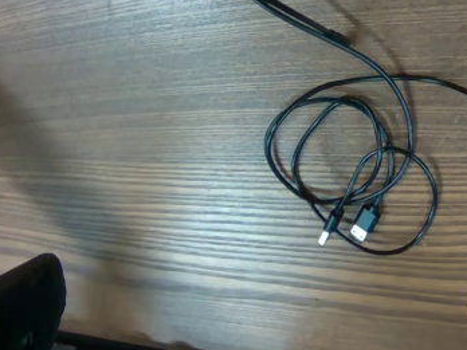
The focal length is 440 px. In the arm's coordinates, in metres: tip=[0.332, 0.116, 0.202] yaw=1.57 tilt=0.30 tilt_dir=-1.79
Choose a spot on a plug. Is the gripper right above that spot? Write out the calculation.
Plug: pixel (368, 216)
Where the gripper would land: (373, 67)
Gap right in the image ~ 0.005 m
Gap up in the image ~ -0.115 m
Image right, in the arm's axes = (cos(yaw), sin(yaw)) = (cos(1.57), sin(1.57)) = (0.001, 1.000)
Image up, in the arm's axes = (-sin(yaw), cos(yaw)) = (-1.000, 0.001)
Move = gap right * image right + gap up * image up = 0.005 * (0.001, 1.000) + (-0.115) * (-1.000, 0.001) = (0.115, 0.005) m
Target = tip + move = (0.332, 0.116) + (0.115, 0.005) = (0.447, 0.121) m
Distance to move = sqrt(0.115**2 + 0.005**2) = 0.115 m
Lined up (within 0.02 m)? 0.115 >= 0.02, so no
